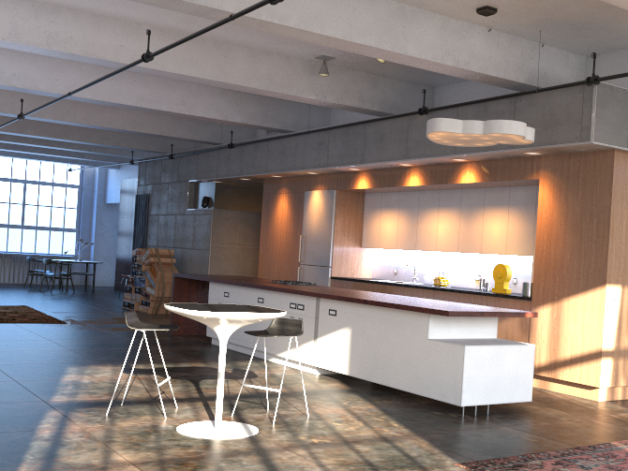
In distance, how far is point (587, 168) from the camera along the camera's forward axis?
892cm

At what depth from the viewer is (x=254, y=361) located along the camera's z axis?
34.3 feet

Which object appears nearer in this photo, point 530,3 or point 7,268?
point 530,3

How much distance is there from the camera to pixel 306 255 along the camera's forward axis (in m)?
13.9

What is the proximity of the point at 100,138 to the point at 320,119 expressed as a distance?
240 inches

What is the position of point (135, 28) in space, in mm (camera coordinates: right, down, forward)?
(-2066, -2409, 9992)

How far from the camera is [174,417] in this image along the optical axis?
688cm

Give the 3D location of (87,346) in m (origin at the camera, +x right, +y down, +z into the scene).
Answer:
(-2.93, 1.46, 11.12)

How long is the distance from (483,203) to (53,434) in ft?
22.3

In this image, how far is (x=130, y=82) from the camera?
12.9 meters

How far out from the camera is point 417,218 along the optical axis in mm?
12392

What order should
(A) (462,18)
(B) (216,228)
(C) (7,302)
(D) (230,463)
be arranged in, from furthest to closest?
(C) (7,302) > (B) (216,228) > (A) (462,18) > (D) (230,463)

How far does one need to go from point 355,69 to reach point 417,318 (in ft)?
15.5

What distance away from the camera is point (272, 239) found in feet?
49.7

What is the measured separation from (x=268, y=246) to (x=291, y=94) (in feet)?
15.5

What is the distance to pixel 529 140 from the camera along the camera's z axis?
8117 millimetres

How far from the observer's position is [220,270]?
16.4m

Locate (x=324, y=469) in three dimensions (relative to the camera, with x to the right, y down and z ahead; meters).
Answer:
(0.07, 1.53, 5.40)

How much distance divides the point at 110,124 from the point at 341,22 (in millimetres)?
8704

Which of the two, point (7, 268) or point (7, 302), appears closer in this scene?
point (7, 302)

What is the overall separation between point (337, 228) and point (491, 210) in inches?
123

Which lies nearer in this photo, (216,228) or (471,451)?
(471,451)

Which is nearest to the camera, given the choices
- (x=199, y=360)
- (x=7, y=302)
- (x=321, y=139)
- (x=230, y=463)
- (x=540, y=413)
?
(x=230, y=463)
